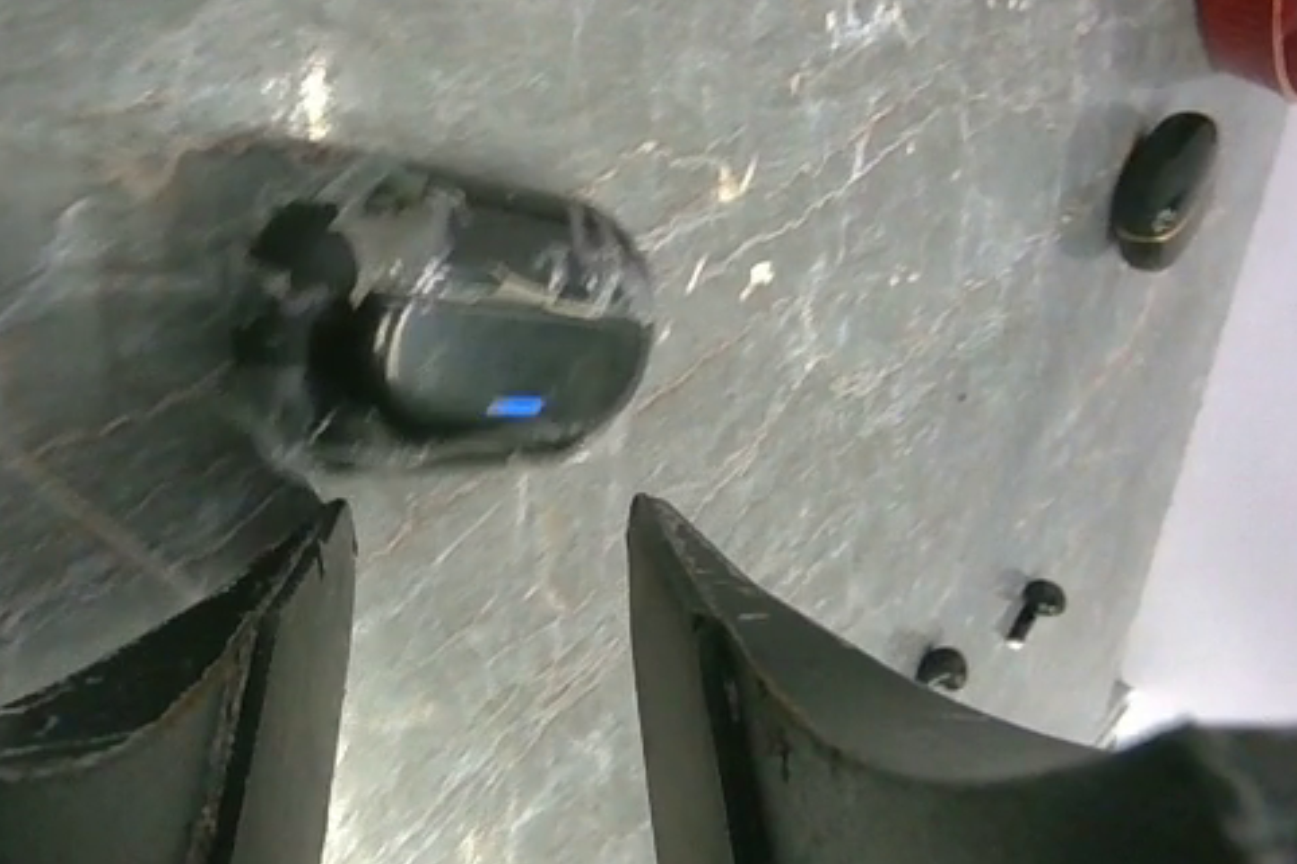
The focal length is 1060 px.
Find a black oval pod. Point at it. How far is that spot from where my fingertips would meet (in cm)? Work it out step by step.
Where the fingertips would meet: pixel (490, 525), depth ≈ 14.9 cm
Black oval pod: pixel (1166, 181), depth ≈ 35.8 cm
Forward = object depth − fingertip depth = 35.8 − 14.9 = 20.9 cm
Right of the fingertips ≈ 23.0 cm
Down from the fingertips ≈ -9.1 cm
Straight-line distance = √(forward² + right² + down²) = √(20.9² + 23.0² + (-9.1)²) = 32.4 cm
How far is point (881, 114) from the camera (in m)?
0.233
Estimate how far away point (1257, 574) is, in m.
0.631
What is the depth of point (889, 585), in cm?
32.1
